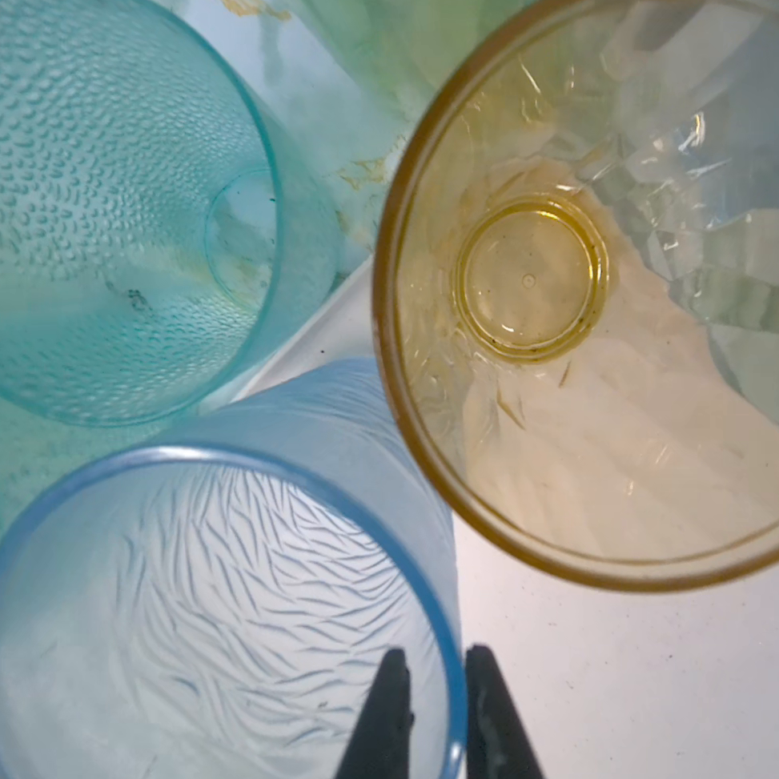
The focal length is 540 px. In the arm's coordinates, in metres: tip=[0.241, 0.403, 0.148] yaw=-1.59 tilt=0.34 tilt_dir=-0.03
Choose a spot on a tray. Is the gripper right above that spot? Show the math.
Tray: pixel (702, 693)
Going straight down, the gripper lands at: (420, 455)
Gap right in the picture ≈ 0.129 m
Gap up in the picture ≈ -0.104 m
Picture right, in the arm's axes = (cos(yaw), sin(yaw)) = (cos(-1.59), sin(-1.59)) = (-0.019, -1.000)
Picture up, in the arm's axes = (-sin(yaw), cos(yaw)) = (1.000, -0.019)
Move = gap right × picture right + gap up × picture up = 0.129 × (-0.019, -1.000) + (-0.104) × (1.000, -0.019) = (-0.106, -0.127) m
Goal = tip + move = (0.241, 0.403) + (-0.106, -0.127) = (0.135, 0.276) m
Distance to move = √((-0.106)² + (-0.127)²) = 0.165 m
Lined up (within 0.02 m)? 0.165 ≥ 0.02, so no
